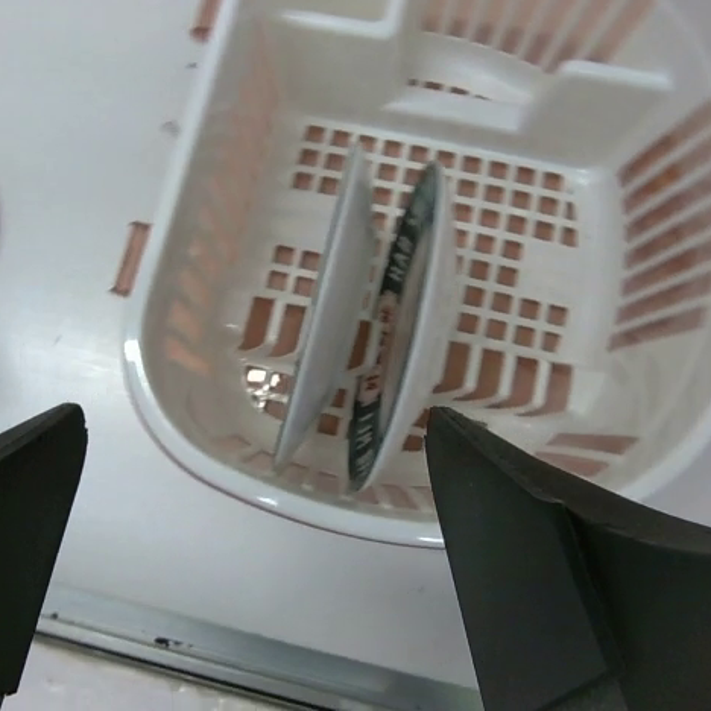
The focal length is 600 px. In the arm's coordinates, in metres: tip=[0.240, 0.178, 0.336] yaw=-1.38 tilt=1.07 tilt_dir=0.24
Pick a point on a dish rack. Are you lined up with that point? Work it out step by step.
Dish rack: pixel (571, 107)
Where the gripper would land, going straight down: (295, 441)
Gap right in the picture ~ 0.191 m
Gap up in the picture ~ 0.236 m
Picture right, in the arm's axes = (cos(yaw), sin(yaw)) = (cos(-1.38), sin(-1.38)) = (0.190, -0.982)
Picture up, in the arm's axes = (-sin(yaw), cos(yaw)) = (0.982, 0.190)
Move = gap right * picture right + gap up * picture up = 0.191 * (0.190, -0.982) + 0.236 * (0.982, 0.190) = (0.268, -0.143) m
Goal = tip + move = (0.240, 0.178) + (0.268, -0.143) = (0.508, 0.035) m
Length of the move = sqrt(0.268**2 + (-0.143)**2) = 0.304 m
Lined up (within 0.02 m)? 0.304 >= 0.02, so no
